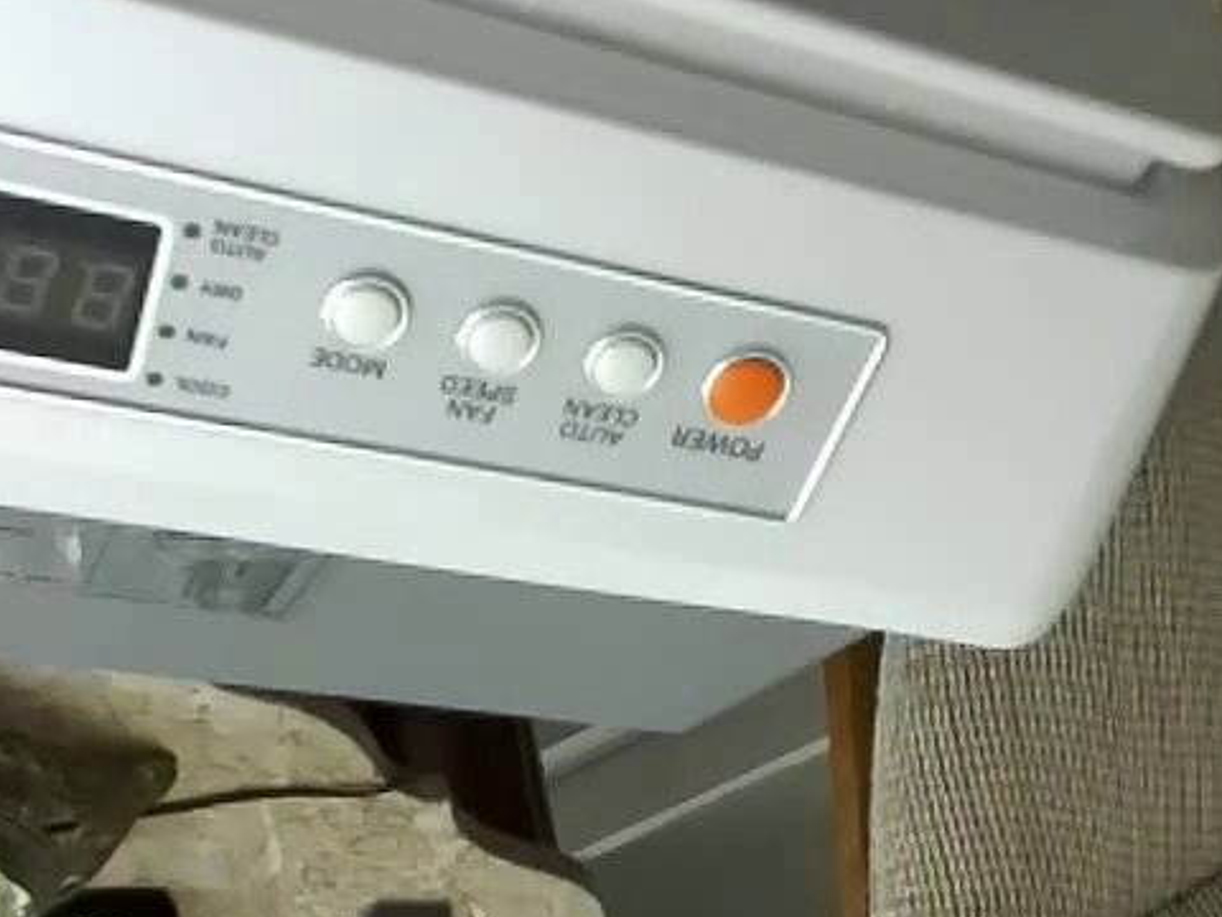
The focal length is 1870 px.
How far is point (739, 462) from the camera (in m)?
0.375
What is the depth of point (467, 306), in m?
0.334
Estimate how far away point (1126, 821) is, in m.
0.759
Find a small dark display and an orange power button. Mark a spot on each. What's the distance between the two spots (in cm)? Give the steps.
Small dark display: at (29, 268), depth ≈ 30.9 cm
Orange power button: at (754, 383), depth ≈ 36.1 cm
Difference in the image plane ≈ 12.4 cm
Depth difference = 36.1 − 30.9 = 5.2 cm
Distance = √(difference in the image plane² + depth difference²) = √(12.4² + 5.2²) = 13.4 cm
